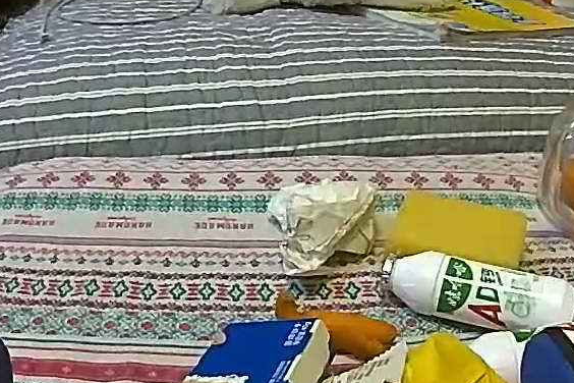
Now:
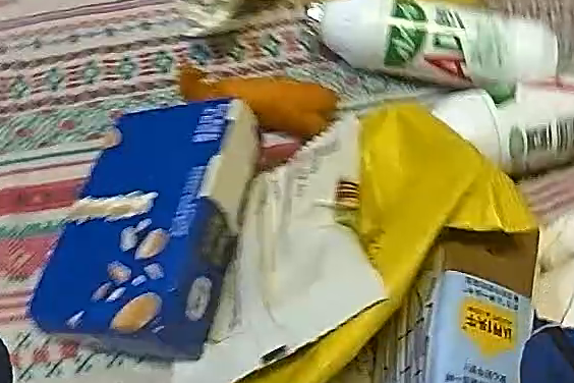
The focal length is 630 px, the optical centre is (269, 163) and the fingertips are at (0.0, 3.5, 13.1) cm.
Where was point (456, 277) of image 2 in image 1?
out of view
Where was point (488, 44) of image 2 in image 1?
[519, 296]
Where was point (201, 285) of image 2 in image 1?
out of view
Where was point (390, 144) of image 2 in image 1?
[427, 360]
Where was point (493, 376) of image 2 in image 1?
out of view
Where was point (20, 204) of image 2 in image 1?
[139, 375]
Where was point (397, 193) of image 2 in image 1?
out of view
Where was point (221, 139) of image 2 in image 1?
[304, 344]
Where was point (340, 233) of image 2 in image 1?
out of view
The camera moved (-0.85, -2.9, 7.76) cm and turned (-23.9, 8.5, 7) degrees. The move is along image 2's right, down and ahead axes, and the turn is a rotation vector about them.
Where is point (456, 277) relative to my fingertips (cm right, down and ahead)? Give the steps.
Match in image 1: out of view, so can't triangulate
Depth by eye ≈ 16.9 cm
Right of the camera ≈ 5.2 cm
Down from the camera ≈ 3.2 cm
From the fingertips = (right, down, depth) − fingertips = (5.2, 3.2, 16.9) − (0.0, 3.5, 13.1) = (5.2, -0.3, 3.8) cm
Would closing now pinch that exact spot? no
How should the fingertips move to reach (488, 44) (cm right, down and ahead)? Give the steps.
Match in image 1: (519, 296)
Lens distortion: too large to triangulate
Depth by eye ≈ 26.6 cm
Right of the camera ≈ 9.8 cm
Down from the camera ≈ -5.3 cm
From the fingertips = (right, down, depth) − fingertips = (9.8, -5.3, 26.6) − (0.0, 3.5, 13.1) = (9.8, -8.8, 13.5) cm
Would closing now pinch that exact spot? no
